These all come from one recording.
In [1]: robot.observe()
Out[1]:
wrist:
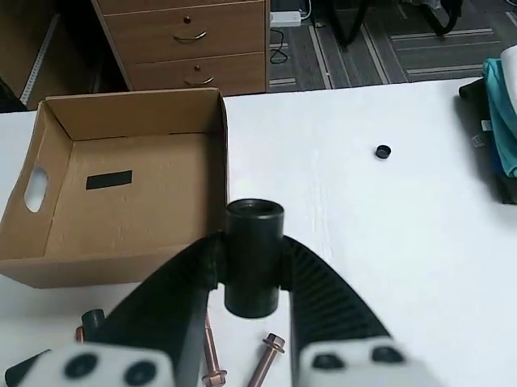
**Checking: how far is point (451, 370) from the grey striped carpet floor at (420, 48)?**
Roughly 154.1cm.

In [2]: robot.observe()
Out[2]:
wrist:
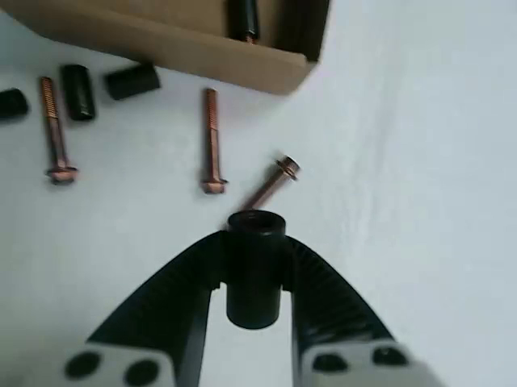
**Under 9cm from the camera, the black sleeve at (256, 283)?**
Nope.

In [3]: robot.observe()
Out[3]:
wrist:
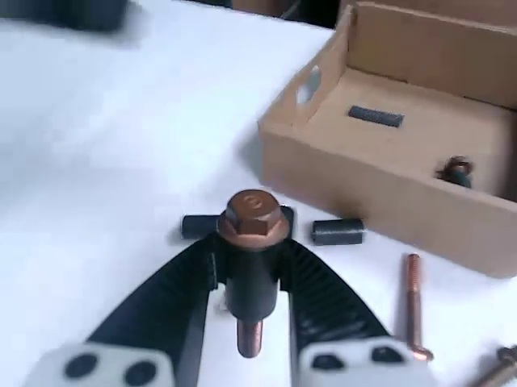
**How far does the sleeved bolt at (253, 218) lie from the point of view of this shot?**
I'd estimate 11.0cm.

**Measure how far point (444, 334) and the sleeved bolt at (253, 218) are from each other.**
Roughly 16.8cm in a straight line.

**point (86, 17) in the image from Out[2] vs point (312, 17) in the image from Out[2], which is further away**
Point (312, 17) in the image from Out[2] is the farther one.

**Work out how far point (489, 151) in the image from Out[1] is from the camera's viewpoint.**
It's 40.8cm away.

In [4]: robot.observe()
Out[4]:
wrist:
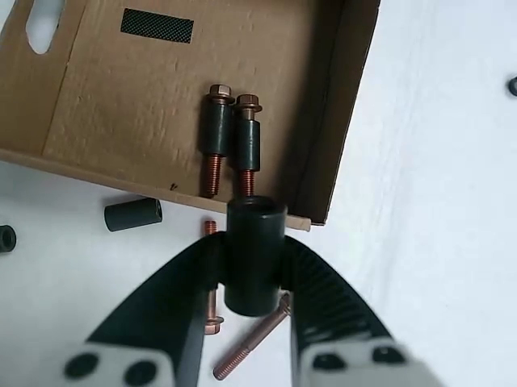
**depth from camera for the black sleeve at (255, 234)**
Roughly 12.3cm.

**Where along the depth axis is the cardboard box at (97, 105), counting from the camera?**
25.3cm.

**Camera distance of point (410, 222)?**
Roughly 26.4cm.

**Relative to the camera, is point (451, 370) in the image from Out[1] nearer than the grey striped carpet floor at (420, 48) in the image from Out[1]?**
Yep.

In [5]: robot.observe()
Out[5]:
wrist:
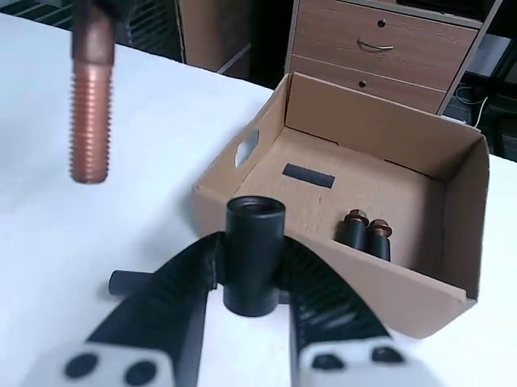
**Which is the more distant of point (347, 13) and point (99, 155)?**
Point (347, 13), I'd say.

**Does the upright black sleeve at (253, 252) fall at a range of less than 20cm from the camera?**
Yep.

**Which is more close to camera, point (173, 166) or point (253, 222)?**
Point (253, 222) is nearer.

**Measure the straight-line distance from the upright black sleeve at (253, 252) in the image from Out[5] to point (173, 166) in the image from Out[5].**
Close to 25.2cm.

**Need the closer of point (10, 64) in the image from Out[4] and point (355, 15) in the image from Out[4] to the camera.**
point (10, 64) in the image from Out[4]

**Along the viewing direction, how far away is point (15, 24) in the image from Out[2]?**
It's about 25.3cm away.

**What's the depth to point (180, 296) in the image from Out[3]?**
About 9.9cm from the camera.

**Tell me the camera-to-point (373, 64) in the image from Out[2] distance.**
It's about 27.5cm away.

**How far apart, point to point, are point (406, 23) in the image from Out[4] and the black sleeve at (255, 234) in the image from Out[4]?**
Around 23.6cm, point to point.

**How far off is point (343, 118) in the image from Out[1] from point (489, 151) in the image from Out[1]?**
My estimate is 16.5cm.

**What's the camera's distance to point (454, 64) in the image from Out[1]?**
It's roughly 149.1cm from the lens.

